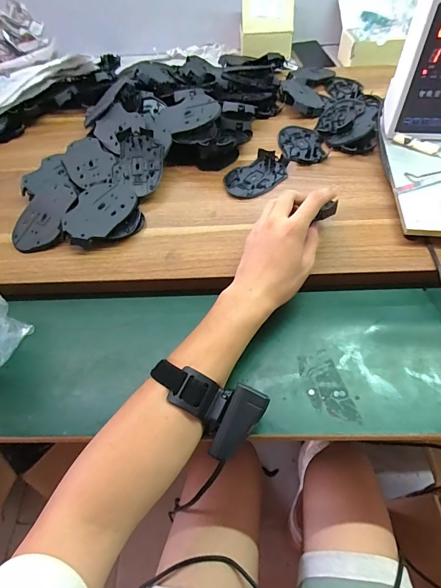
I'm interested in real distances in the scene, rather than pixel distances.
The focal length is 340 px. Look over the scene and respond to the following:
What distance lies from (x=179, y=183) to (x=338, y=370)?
0.372 metres

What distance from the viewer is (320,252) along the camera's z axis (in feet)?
1.433

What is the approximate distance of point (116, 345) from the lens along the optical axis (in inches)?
15.94

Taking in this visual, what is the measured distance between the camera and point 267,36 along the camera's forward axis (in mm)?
853

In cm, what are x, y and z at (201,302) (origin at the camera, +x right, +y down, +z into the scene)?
(-2.3, 1.0, 42.5)

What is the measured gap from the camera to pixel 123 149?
0.545 metres

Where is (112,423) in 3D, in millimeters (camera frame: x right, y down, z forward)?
(-97, 115, 307)

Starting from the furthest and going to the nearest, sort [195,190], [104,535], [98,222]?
[195,190] > [98,222] > [104,535]

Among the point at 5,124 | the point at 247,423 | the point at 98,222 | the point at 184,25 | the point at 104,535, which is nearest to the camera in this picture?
the point at 104,535

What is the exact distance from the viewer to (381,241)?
0.452m

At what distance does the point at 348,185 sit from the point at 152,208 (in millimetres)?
300

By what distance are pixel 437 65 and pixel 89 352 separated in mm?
588

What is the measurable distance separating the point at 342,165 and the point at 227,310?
35.6 cm

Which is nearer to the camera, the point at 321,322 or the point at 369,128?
the point at 321,322

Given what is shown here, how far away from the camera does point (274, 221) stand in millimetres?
371

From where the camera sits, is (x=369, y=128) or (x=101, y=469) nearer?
(x=101, y=469)

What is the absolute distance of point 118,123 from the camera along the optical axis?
1.890ft

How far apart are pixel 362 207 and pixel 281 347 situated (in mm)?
245

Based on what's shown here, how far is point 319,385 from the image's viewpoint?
36.8cm

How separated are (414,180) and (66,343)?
50.4 cm

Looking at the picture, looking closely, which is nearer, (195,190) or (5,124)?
(195,190)

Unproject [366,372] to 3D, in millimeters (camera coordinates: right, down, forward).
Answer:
(159, 86, 375)

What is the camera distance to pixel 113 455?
0.280 metres
